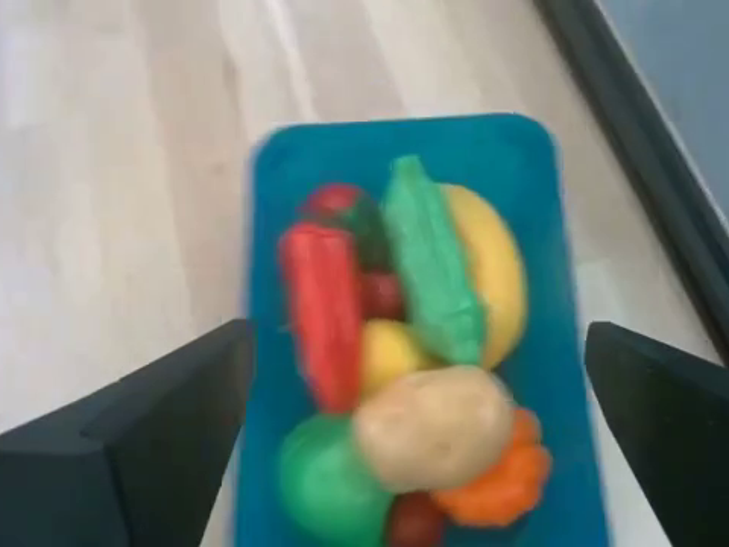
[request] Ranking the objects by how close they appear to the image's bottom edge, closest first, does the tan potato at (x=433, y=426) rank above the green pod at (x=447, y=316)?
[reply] yes
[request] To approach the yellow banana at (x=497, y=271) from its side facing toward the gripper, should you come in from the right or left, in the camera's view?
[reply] left
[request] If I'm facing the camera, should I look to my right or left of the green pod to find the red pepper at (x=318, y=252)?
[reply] right
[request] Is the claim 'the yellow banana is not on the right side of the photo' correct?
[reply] no
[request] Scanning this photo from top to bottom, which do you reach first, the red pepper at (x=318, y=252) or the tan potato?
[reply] the red pepper
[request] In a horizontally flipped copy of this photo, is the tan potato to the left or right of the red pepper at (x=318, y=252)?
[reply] left
